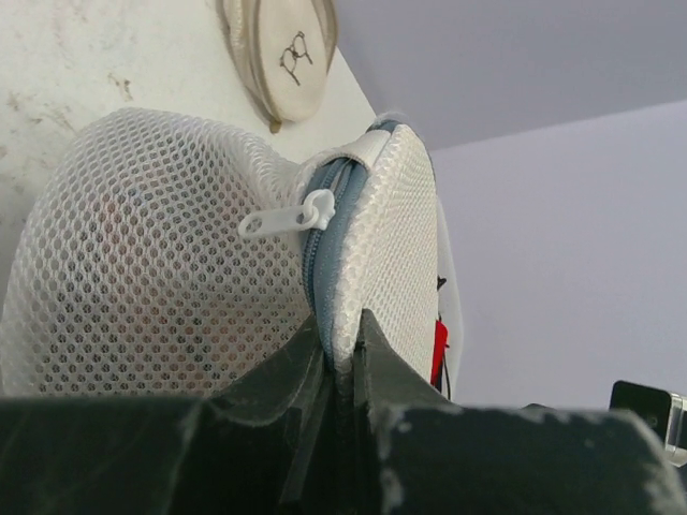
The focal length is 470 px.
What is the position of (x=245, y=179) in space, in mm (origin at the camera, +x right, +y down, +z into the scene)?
(-33, -27, 161)

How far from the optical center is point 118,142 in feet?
0.56

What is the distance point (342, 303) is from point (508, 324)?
0.73m

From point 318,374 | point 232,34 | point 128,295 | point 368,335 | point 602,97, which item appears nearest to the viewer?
point 318,374

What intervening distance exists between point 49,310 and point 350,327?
10.2cm

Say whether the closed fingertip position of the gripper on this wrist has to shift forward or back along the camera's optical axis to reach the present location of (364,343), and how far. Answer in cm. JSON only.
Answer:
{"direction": "back", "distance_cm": 4.3}

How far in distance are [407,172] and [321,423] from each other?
4.08 inches

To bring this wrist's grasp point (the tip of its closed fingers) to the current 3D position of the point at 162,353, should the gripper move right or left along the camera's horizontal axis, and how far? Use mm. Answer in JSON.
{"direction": "left", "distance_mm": 60}

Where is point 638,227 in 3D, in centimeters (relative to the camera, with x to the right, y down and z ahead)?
(49.0, -4.9, 74.7)

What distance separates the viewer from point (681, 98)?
782 millimetres

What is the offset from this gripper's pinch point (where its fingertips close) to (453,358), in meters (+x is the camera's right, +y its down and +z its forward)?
(0.176, 0.144, 0.587)

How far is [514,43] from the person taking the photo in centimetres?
71.0

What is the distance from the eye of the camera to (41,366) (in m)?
0.15

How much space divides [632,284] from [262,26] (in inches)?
26.00

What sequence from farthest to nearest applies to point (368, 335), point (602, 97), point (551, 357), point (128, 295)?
point (602, 97)
point (551, 357)
point (128, 295)
point (368, 335)

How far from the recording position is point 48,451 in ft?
0.10

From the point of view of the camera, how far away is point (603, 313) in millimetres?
723

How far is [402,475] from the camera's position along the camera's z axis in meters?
0.03

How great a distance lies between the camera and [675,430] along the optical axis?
10.61 inches

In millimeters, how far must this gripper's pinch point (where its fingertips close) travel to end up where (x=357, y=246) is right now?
36

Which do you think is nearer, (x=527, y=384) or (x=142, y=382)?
(x=142, y=382)

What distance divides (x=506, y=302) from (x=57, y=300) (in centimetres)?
75.1

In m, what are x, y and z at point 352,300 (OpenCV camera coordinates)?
(0.002, 0.011, 0.117)

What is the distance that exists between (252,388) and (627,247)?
82.2 cm

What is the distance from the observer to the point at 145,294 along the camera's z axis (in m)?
0.15

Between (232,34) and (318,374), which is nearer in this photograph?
(318,374)

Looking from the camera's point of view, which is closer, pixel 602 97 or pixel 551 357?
pixel 551 357
